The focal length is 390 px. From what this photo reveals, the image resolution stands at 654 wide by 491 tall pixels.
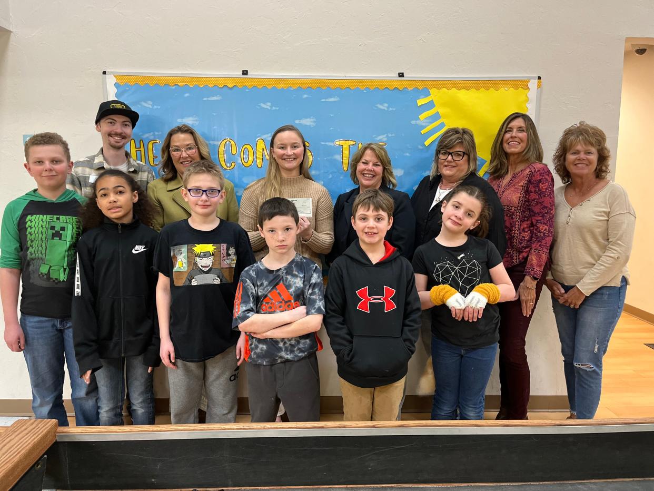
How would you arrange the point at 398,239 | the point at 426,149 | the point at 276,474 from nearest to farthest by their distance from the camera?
1. the point at 276,474
2. the point at 398,239
3. the point at 426,149

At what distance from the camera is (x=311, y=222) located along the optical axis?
7.02 ft

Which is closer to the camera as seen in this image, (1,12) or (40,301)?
(40,301)

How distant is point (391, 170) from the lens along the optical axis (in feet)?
7.10

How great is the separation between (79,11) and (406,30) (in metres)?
1.96

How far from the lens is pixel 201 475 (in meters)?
0.87

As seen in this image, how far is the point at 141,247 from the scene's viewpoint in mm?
1761

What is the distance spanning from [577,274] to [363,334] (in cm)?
130

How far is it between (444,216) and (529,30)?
1484mm

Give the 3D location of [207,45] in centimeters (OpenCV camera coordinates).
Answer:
(-72, -122, 234)

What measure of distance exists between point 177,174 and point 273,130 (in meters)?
0.64

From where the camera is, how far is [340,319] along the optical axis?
1.66 metres

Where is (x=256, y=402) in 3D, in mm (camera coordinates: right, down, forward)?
(-314, 699, 1720)

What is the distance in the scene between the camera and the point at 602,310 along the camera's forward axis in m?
2.05

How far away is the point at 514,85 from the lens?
7.89ft

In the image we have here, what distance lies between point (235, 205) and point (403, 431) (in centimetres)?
170

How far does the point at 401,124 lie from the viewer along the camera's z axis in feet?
7.99

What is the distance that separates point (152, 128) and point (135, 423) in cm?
171

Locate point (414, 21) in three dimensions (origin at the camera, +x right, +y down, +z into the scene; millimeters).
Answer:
(531, -1362, 2348)

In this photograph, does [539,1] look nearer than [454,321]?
No

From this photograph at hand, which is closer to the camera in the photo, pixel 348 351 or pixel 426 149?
pixel 348 351

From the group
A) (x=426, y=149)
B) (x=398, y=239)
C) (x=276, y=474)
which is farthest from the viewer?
(x=426, y=149)

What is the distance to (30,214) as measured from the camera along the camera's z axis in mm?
1805
